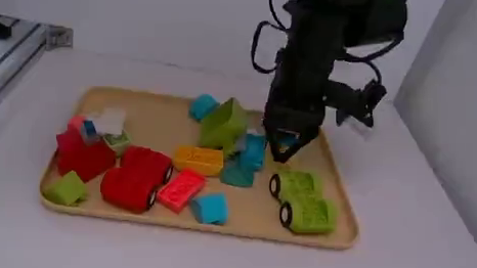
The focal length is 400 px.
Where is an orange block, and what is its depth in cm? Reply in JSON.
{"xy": [198, 160], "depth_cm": 51.2}
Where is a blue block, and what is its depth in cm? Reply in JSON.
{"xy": [211, 207], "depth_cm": 45.2}
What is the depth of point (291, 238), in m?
0.45
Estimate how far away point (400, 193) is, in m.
0.56
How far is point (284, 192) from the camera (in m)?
0.49
